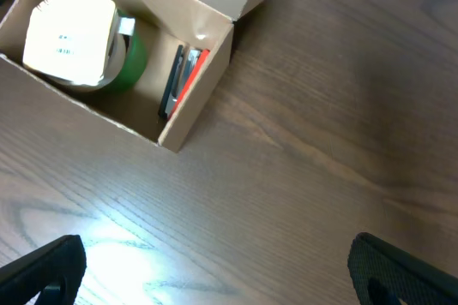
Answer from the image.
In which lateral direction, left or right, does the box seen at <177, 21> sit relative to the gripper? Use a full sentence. Aligning the TCP with the box seen at <177, 21> requires a shift to the left.
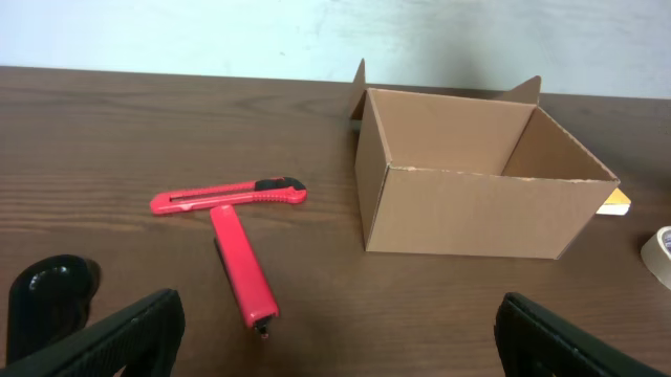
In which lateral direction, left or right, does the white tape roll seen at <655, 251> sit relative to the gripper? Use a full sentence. Aligning the TCP with the white tape roll seen at <655, 251> requires a shift to the right.
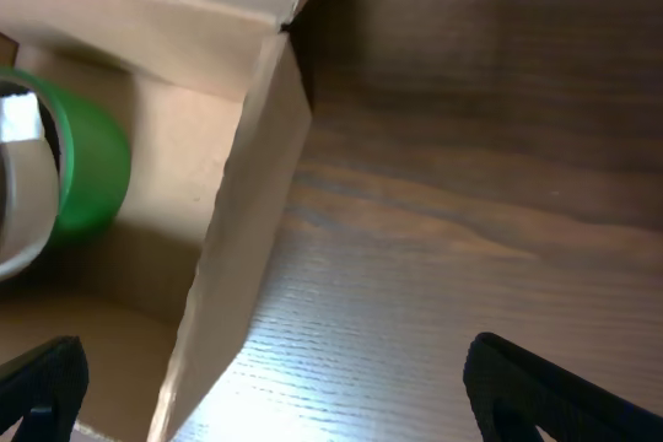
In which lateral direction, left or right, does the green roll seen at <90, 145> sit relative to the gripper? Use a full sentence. Aligning the TCP with the green roll seen at <90, 145> requires a shift to the left.
